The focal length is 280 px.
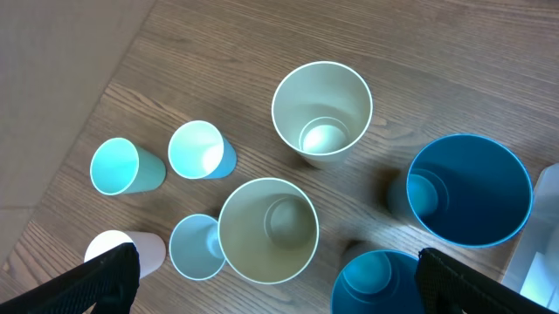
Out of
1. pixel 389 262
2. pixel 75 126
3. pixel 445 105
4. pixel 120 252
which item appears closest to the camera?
pixel 120 252

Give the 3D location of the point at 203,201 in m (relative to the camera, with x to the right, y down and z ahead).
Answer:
(-0.119, 0.066, 0.438)

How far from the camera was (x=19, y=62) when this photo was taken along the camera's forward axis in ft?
1.272

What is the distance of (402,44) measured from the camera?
1.392ft

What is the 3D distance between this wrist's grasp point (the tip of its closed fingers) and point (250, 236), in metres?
0.224

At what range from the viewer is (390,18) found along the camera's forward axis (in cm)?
43.5

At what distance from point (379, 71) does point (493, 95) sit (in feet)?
0.512

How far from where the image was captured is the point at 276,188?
0.298 meters

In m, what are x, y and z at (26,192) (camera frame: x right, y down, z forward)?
(-0.437, 0.059, 0.482)

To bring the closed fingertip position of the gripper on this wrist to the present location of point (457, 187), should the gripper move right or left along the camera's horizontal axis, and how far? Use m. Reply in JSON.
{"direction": "right", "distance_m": 0.193}

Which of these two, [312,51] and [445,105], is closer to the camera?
[445,105]

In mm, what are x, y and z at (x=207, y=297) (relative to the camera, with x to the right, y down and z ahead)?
(-107, 204, 411)

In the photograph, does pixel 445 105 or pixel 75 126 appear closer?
pixel 445 105

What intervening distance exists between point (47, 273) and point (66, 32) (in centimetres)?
38.9

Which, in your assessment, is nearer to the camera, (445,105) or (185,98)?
(445,105)

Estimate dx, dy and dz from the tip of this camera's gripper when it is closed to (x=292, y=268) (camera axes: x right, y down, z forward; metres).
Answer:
(0.012, 0.071, 0.174)

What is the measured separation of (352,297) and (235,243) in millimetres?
172

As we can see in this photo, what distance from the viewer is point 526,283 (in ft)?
1.111

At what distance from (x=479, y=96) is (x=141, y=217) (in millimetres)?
534

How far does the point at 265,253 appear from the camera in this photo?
32.4 cm

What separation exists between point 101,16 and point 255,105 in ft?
0.943

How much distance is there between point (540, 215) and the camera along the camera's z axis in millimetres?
347

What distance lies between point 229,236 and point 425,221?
244 millimetres

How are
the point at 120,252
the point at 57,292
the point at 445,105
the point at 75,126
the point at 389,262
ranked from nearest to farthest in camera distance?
the point at 57,292, the point at 120,252, the point at 389,262, the point at 445,105, the point at 75,126

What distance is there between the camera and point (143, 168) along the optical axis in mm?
392

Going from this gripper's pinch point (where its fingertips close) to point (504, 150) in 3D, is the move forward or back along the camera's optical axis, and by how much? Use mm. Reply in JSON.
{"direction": "forward", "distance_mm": 123}

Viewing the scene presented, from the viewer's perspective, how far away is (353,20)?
1.464 ft
